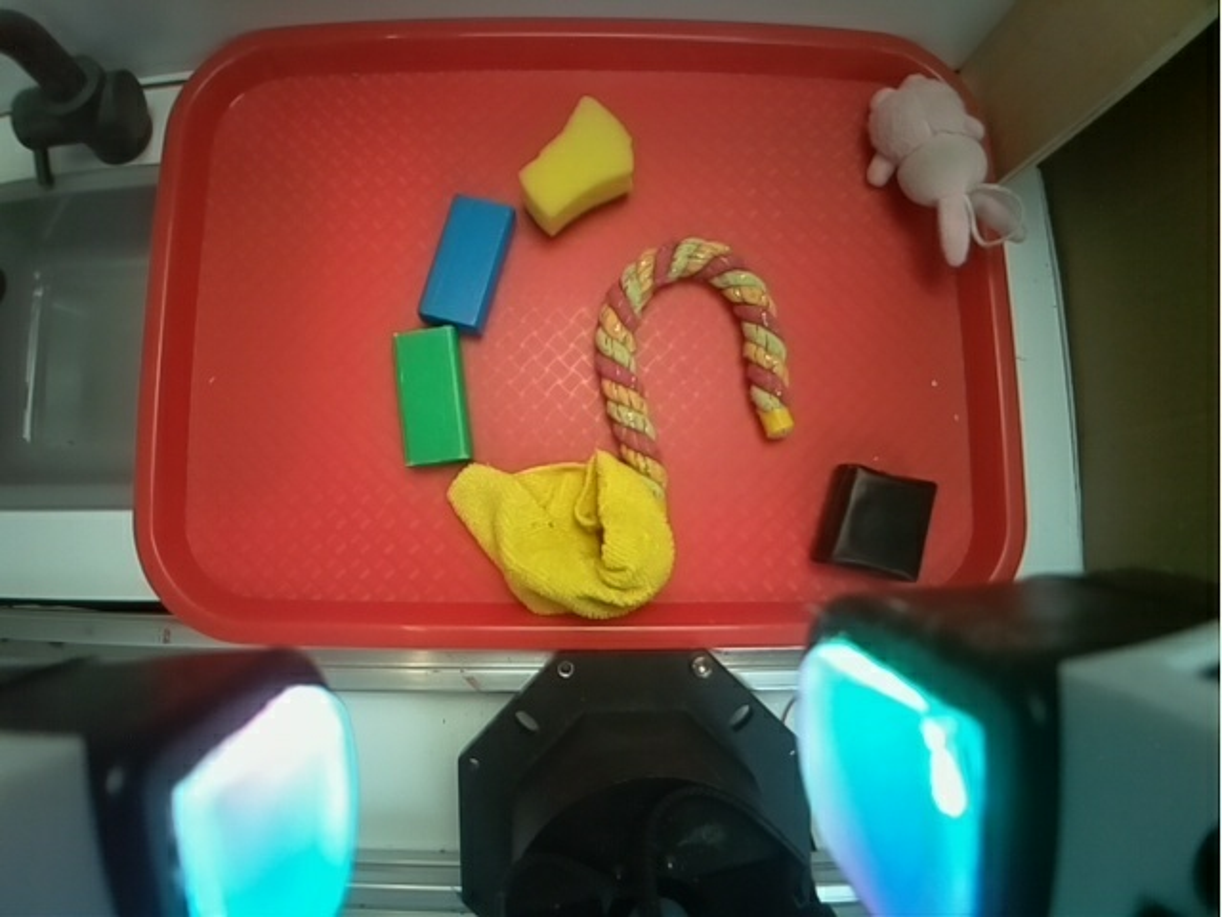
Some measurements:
What distance is the green block at x=434, y=398 from the camera at?
a: 17 cm
b: 27 cm
c: 11 cm
b
Grasp planning: width of the blue block at x=468, y=264?
a: 4 cm
b: 8 cm
c: 6 cm
d: 3 cm
d
Can you tell whether the green block at x=434, y=398 is broader than 1 cm?
a: Yes
b: No
a
So how far away from us is the red tray at x=289, y=554 in this picture?
a: 28 cm
b: 16 cm
a
